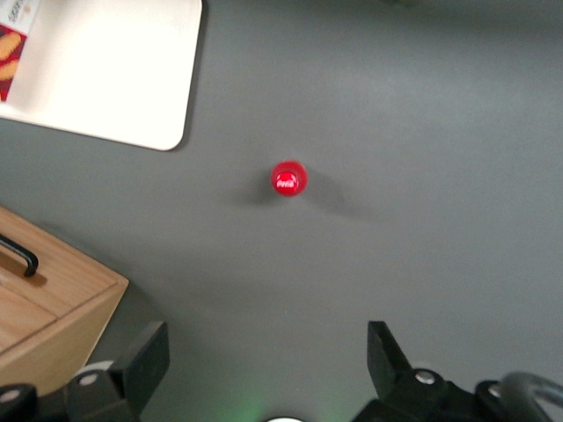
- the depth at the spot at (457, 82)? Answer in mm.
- ~540 mm
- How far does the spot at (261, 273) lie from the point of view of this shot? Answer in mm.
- ~601 mm
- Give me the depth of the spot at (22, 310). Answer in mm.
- ~426 mm
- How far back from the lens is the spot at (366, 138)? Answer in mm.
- ~560 mm
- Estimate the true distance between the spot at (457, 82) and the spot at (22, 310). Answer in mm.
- ~705 mm
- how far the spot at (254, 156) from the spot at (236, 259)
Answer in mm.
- ~184 mm
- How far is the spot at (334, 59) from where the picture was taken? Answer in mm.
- ~545 mm
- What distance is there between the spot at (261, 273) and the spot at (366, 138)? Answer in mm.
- ~294 mm
